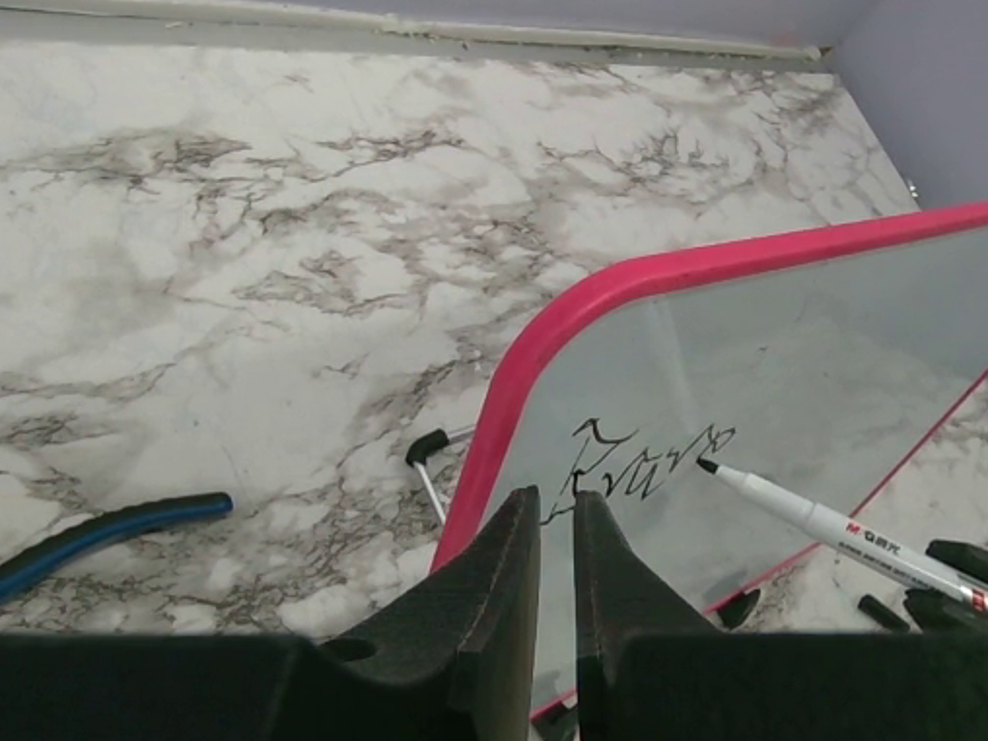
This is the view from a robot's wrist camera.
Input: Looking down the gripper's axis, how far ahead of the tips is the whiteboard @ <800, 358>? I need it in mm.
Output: 64 millimeters.
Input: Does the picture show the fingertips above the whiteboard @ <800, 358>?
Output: No.
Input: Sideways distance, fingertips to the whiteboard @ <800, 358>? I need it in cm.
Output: Right 6.4 centimeters.
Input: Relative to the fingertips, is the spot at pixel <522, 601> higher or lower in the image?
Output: Lower.
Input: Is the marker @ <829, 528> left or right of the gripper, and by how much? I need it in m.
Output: Right 0.074 meters.
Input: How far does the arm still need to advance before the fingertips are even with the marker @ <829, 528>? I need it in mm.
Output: 32 millimeters.
